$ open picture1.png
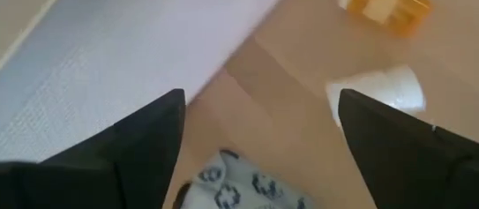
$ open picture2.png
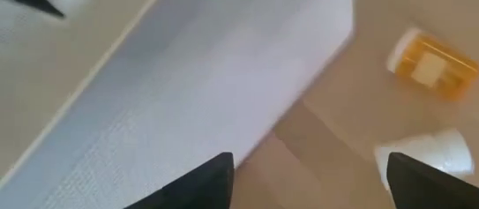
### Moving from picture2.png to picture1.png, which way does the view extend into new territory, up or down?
down

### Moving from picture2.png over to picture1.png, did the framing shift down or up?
down

